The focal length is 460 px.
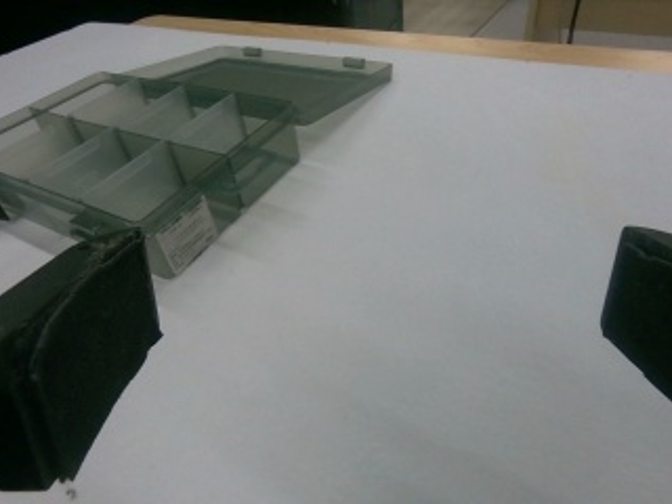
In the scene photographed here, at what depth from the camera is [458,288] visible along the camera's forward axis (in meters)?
0.215

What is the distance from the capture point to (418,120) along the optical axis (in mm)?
336

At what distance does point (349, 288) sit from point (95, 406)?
0.160 metres

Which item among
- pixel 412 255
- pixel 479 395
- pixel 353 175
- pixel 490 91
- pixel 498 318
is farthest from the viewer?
pixel 490 91

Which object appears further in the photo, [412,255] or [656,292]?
[412,255]

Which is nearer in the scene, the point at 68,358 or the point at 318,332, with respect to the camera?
the point at 68,358

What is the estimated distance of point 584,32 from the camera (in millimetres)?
1341

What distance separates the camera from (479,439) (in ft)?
0.532

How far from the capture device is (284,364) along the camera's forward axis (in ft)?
0.647

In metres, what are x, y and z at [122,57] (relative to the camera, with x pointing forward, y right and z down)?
(0.523, -0.243, -0.222)

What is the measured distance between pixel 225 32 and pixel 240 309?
0.486 meters

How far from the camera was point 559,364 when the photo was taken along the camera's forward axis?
0.588ft

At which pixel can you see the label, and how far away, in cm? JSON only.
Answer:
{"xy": [185, 234], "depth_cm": 24.0}

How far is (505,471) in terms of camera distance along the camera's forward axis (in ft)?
0.503

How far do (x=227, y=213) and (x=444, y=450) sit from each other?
0.563 feet

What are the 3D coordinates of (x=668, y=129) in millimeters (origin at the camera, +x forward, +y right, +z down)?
(282, 211, -78)

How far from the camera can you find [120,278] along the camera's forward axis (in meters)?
0.078

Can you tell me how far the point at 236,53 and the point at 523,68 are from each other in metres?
0.271
